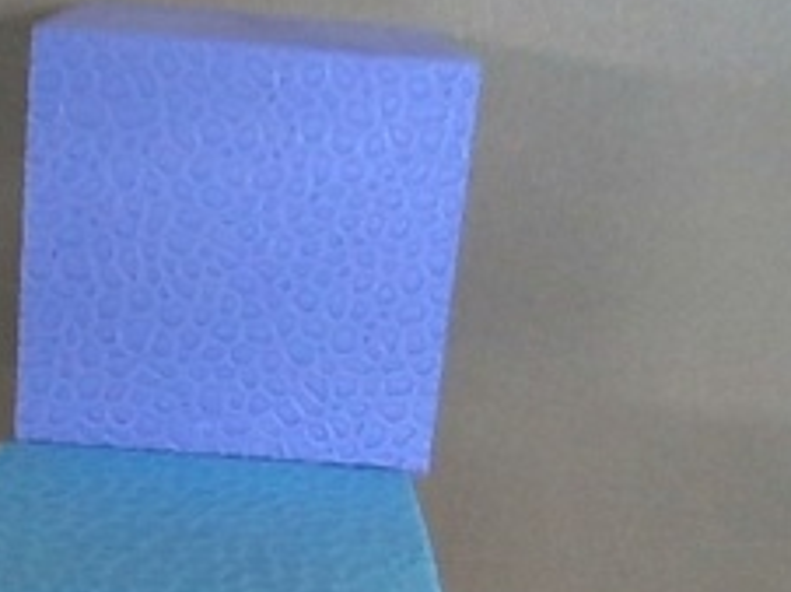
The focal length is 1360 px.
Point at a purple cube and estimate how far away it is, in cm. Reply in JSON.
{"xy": [250, 225], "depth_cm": 18.0}
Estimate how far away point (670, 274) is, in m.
0.240
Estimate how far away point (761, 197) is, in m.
0.236
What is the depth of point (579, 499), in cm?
25.4
